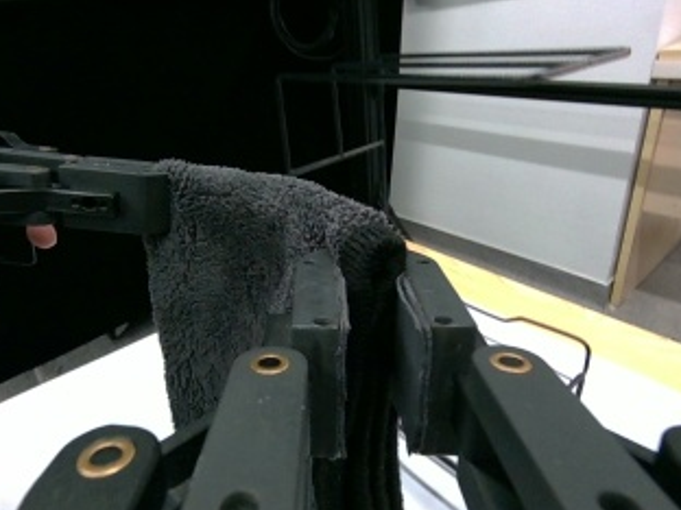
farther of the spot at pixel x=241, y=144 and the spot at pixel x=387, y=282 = The spot at pixel x=241, y=144.
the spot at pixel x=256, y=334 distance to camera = 0.5 feet.
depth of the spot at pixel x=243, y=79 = 4.5 feet.
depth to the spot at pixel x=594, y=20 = 4.0 feet.
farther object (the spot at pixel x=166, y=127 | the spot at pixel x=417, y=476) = The spot at pixel x=166, y=127.
